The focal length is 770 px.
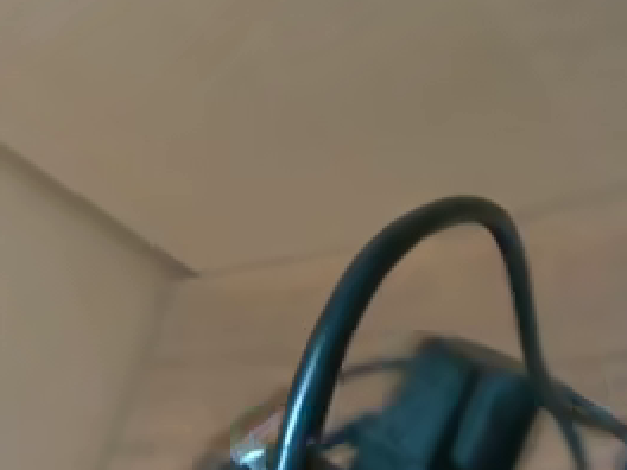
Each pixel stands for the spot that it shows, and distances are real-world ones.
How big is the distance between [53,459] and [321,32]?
715 millimetres

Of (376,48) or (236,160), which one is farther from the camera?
(236,160)

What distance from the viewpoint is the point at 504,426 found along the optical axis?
13.48 inches

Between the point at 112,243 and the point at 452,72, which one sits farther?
the point at 112,243

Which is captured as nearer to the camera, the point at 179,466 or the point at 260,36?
the point at 260,36

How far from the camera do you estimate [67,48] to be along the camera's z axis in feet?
2.561

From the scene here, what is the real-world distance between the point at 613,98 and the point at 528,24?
4.05 inches

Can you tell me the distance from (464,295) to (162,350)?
52.5 centimetres

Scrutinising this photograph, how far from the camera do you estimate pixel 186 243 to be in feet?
3.590

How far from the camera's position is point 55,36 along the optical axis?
30.17 inches

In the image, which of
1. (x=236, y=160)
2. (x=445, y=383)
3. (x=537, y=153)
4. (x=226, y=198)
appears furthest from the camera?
(x=226, y=198)

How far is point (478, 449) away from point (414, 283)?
513 millimetres

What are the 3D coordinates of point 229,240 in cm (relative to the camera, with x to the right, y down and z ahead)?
(-11.5, 0.8, 105.3)

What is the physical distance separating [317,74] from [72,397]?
0.631 meters

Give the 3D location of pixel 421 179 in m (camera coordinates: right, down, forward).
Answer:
(0.111, -0.058, 0.799)

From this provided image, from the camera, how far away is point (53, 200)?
1.106m

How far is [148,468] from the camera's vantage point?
100.9 centimetres

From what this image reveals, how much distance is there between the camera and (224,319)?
107.2 cm

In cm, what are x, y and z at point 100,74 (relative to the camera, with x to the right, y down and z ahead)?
(-22.3, -16.8, 80.1)

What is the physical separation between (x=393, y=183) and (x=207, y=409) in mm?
391

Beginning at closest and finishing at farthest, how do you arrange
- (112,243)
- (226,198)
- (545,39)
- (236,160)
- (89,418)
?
(545,39) → (236,160) → (226,198) → (89,418) → (112,243)

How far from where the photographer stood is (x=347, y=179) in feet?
2.747

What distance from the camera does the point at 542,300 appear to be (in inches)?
28.37
